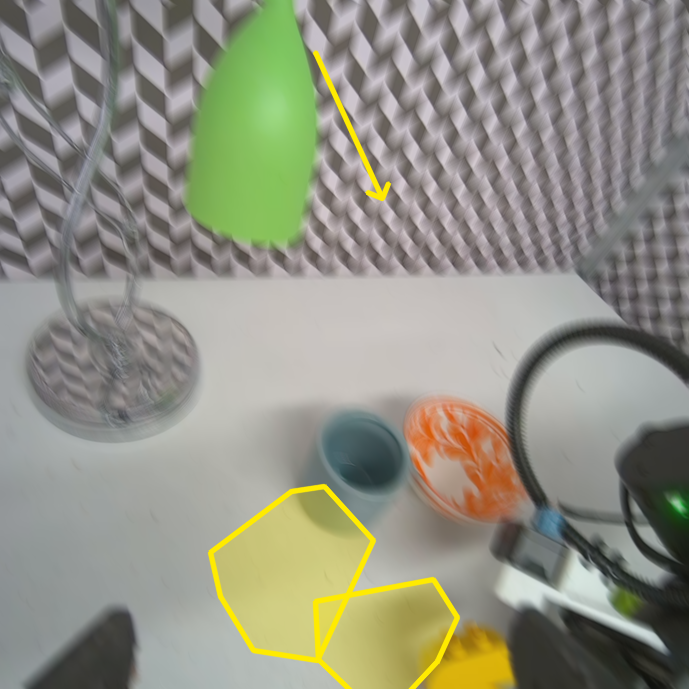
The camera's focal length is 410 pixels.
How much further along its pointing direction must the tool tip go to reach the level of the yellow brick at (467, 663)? approx. 9.0 cm
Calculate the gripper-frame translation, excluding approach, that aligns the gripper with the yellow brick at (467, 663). right: 10.1 cm, down: 16.6 cm
